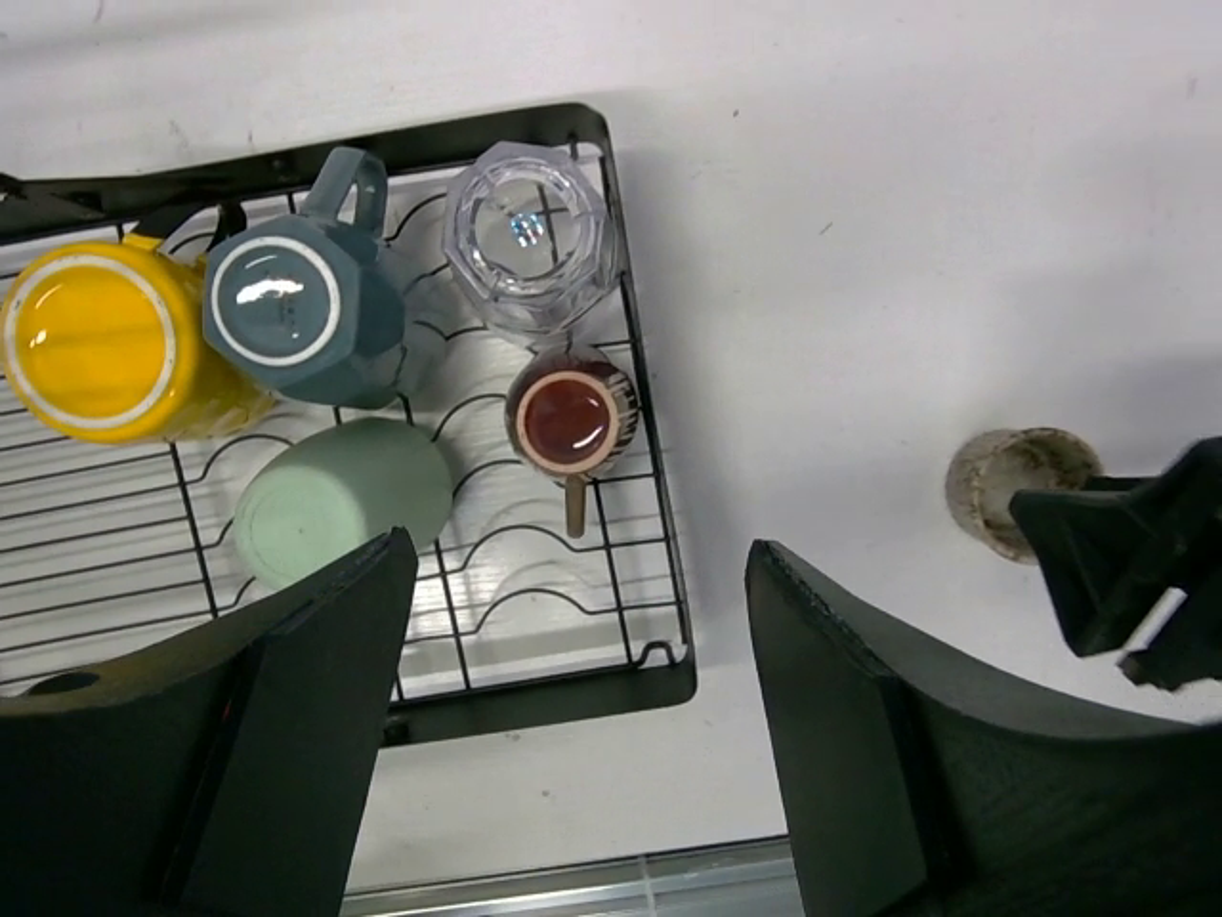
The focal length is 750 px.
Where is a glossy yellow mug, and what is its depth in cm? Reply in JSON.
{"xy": [107, 358], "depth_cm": 29.8}
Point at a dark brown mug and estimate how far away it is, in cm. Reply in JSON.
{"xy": [569, 405], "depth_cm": 30.2}
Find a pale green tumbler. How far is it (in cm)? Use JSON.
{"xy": [371, 476], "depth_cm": 30.8}
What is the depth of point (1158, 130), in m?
0.405
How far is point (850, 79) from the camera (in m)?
0.400
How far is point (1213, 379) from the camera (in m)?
0.419
